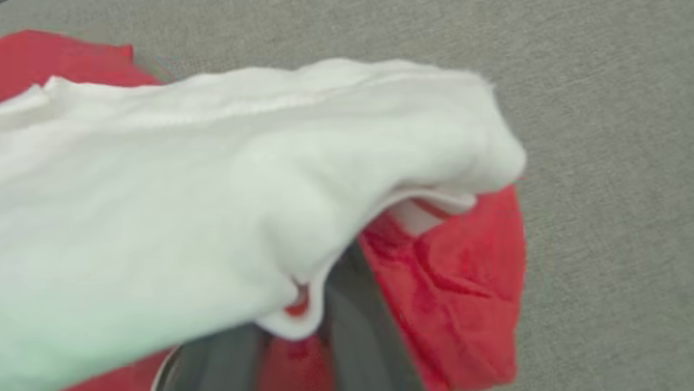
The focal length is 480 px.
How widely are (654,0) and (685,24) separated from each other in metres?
0.018

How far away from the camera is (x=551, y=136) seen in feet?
0.752

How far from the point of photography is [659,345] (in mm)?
211

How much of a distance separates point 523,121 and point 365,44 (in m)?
0.084

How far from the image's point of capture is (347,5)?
250 millimetres

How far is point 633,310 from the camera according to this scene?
0.700 feet

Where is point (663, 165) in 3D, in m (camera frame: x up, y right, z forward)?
(0.014, 0.138, 0.226)

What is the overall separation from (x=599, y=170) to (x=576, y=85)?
4.2cm

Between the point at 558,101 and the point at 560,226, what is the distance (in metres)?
0.059

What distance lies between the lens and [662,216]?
22.1 cm

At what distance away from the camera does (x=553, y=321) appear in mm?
212

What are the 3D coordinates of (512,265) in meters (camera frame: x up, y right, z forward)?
(-0.016, 0.038, 0.116)

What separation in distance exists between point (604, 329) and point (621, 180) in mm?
65

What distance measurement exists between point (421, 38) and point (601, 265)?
0.433 feet

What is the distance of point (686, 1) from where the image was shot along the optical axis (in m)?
0.246

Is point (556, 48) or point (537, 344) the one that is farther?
point (556, 48)

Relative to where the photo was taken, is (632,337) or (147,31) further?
(147,31)

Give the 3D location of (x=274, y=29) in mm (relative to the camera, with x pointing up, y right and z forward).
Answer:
(89, -39, 246)

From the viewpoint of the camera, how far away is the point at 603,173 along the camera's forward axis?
22.5cm

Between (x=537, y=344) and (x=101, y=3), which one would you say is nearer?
(x=537, y=344)

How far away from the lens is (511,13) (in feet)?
0.806
